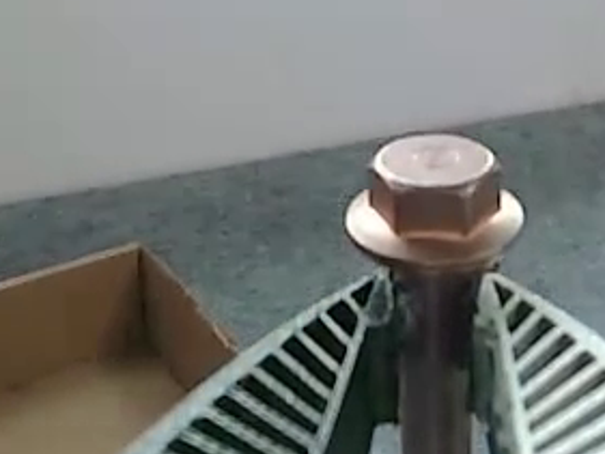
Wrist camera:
- What's the depth to the spot at <321, 293>? Roughly is fine. Say it as you would aloud.
- forty-seven centimetres
- What's the depth to the spot at <517, 5>? Roughly is fine. Say it as you would aloud.
- fifty-eight centimetres
- What's the depth to the spot at <18, 371>? Roughly is fine. Say it as you would aloud.
- forty-one centimetres
- What's the depth to the spot at <255, 214>? Roughly is fine. Say it as you would aloud.
- fifty-three centimetres
- What's the depth to the spot at <563, 100>? Roughly is fine. Say it as you would aloud.
- sixty-four centimetres
- What's the depth to the spot at <429, 91>? Roughly is fine. Say it as you would aloud.
- fifty-nine centimetres
- How far into the scene is the spot at <218, 310>, counting from the camera? Roughly is fine. Say it as you would aloud.
- forty-six centimetres
- Roughly how far is the spot at <563, 100> from the spot at <429, 91> in the actual scene? Roughly is fine. Say it as you would aloud.
- eleven centimetres
